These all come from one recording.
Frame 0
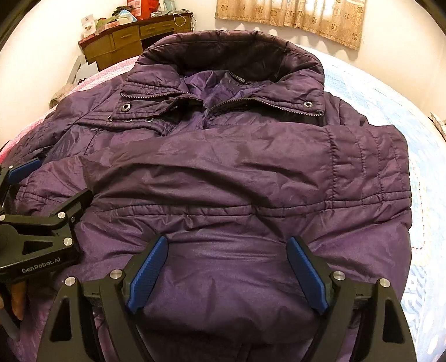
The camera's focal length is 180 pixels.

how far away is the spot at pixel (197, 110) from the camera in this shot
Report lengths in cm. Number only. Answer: 17
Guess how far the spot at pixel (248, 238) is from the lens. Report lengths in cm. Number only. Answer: 10
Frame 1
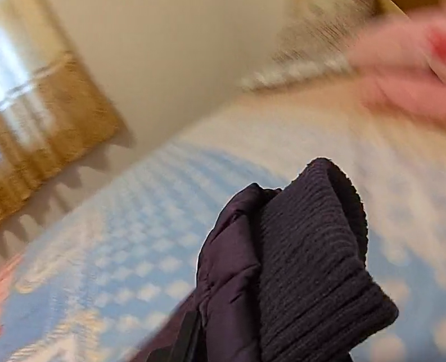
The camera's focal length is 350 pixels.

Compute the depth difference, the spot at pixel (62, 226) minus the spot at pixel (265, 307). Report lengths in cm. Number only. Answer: 110
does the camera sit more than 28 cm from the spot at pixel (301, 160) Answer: yes
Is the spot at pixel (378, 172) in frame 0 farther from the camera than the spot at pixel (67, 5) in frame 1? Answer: no
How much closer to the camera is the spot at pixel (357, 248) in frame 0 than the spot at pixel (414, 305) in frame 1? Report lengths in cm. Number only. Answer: 18
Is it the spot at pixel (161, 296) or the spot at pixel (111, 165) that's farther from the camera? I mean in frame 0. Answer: spot at pixel (111, 165)
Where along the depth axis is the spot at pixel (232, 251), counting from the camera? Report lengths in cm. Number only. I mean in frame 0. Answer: 10
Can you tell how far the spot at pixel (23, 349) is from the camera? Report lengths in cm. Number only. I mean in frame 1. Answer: 54
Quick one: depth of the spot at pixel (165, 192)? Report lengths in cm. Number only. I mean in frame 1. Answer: 87
